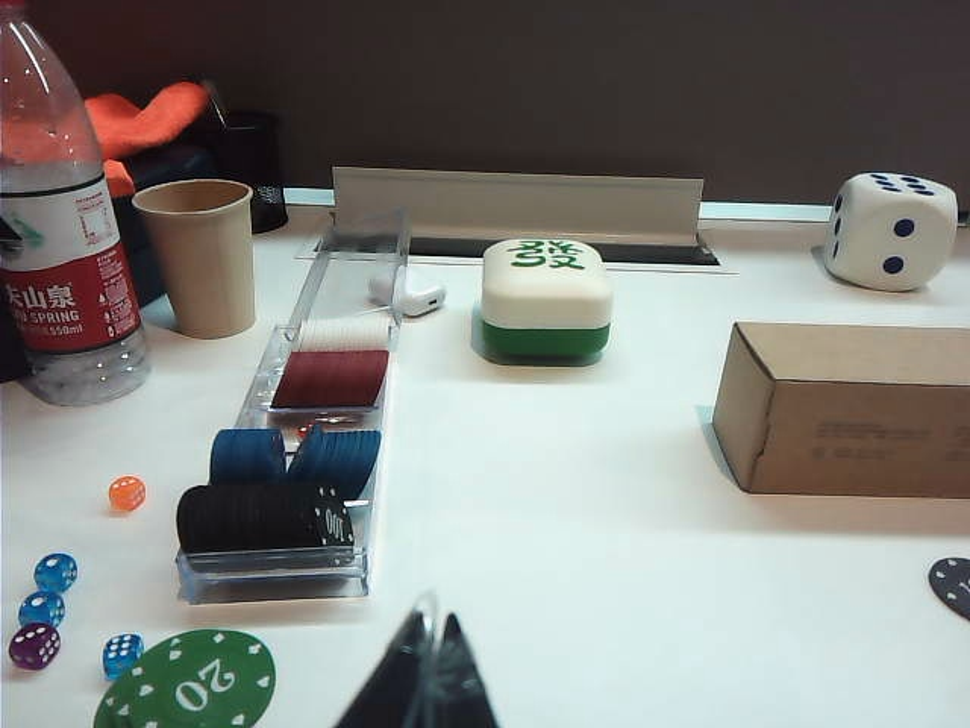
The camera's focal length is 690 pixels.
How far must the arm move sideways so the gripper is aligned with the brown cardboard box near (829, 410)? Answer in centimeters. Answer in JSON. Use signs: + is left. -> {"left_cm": -16.6}
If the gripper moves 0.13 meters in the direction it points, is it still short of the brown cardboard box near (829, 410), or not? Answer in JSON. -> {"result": true}
